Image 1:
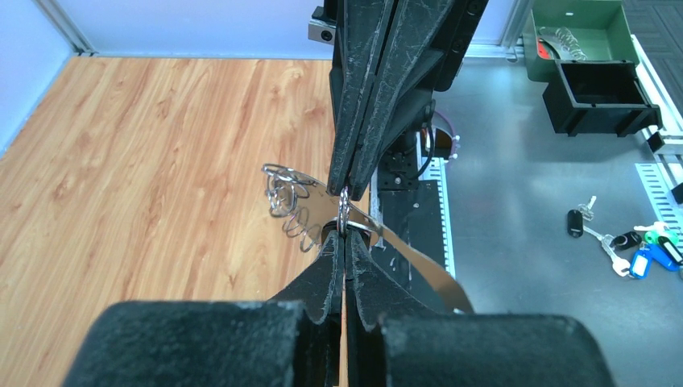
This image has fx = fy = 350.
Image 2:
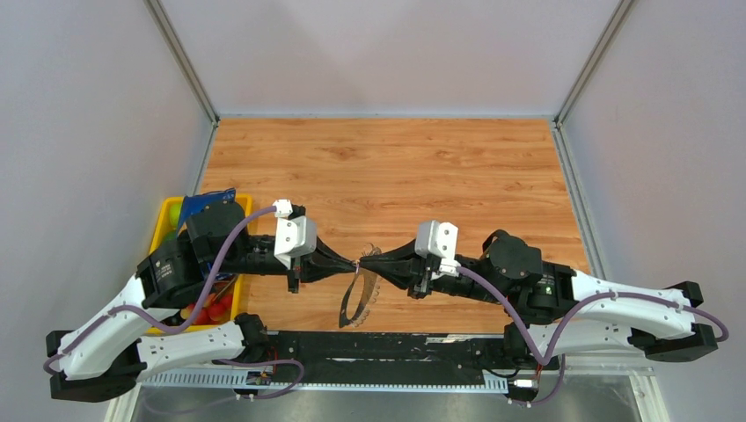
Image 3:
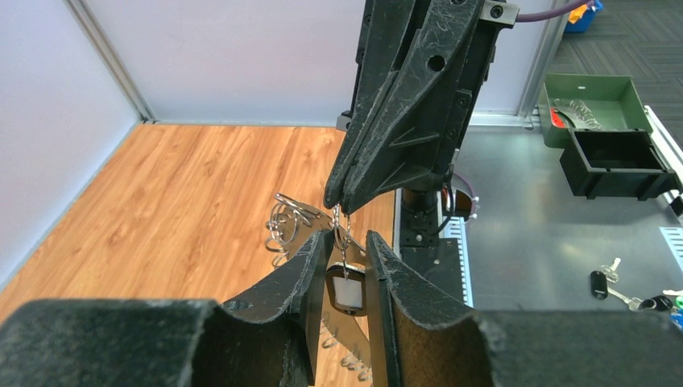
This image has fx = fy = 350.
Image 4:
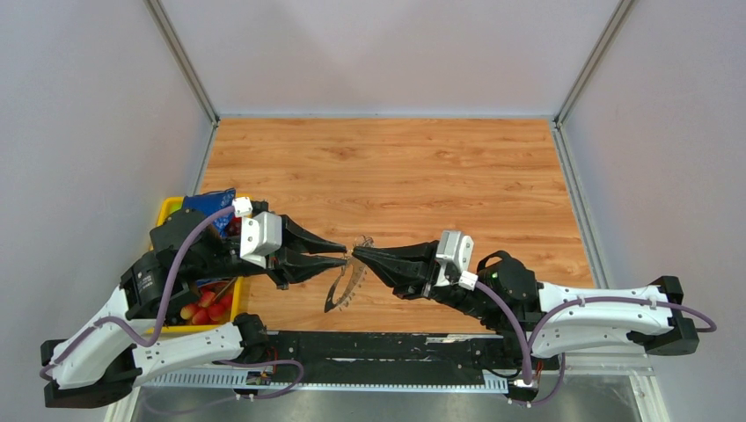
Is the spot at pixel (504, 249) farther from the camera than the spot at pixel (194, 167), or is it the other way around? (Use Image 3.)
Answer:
the spot at pixel (194, 167)
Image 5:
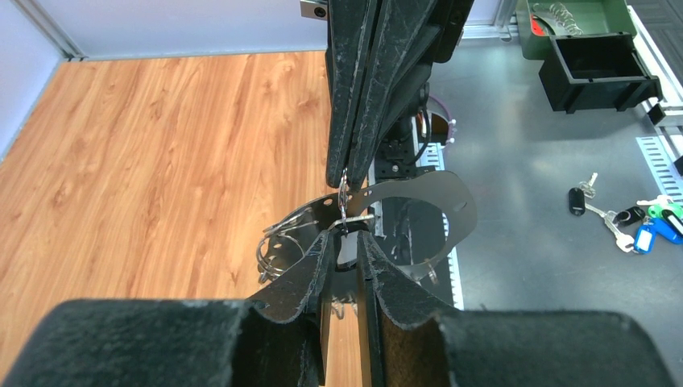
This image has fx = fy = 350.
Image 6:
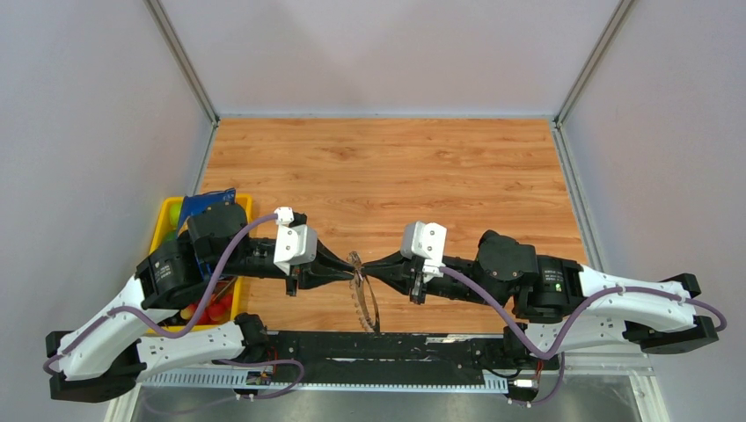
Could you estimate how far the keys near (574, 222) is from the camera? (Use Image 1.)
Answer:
about 55.2cm
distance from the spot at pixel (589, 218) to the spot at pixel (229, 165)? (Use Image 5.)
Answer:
about 60.4cm
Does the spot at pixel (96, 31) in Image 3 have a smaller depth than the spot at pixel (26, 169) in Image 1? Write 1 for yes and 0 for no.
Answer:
0
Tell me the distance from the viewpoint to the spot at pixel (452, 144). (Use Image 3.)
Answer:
about 19.6cm
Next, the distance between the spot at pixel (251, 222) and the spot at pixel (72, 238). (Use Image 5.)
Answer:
about 30.4cm
